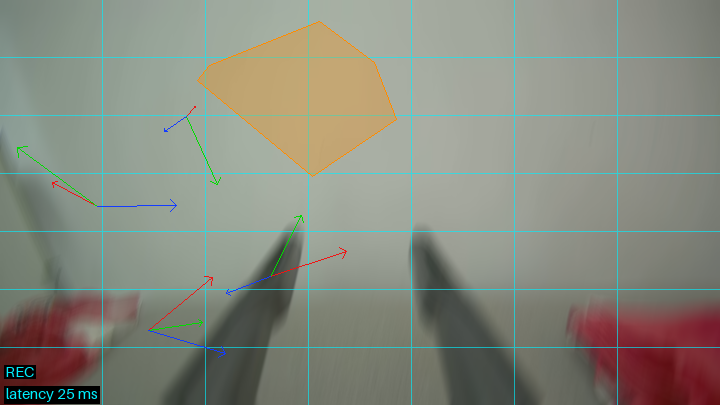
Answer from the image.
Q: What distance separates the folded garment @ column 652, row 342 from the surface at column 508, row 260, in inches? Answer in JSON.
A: {"answer_in": 17.4}
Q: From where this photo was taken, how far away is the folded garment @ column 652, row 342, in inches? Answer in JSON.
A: {"answer_in": 7.6}
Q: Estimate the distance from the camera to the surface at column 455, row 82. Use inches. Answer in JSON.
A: {"answer_in": 21.7}
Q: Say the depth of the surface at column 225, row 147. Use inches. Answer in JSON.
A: {"answer_in": 28.1}
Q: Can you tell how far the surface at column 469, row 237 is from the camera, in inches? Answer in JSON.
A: {"answer_in": 24.6}
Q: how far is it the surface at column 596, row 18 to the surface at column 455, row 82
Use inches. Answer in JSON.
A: {"answer_in": 10.4}
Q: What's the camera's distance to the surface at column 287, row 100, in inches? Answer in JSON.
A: {"answer_in": 25.3}
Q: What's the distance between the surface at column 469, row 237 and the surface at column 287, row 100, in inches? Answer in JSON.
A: {"answer_in": 20.7}
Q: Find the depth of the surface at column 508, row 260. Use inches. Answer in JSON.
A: {"answer_in": 24.3}
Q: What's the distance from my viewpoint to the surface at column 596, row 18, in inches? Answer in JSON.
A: {"answer_in": 18.4}
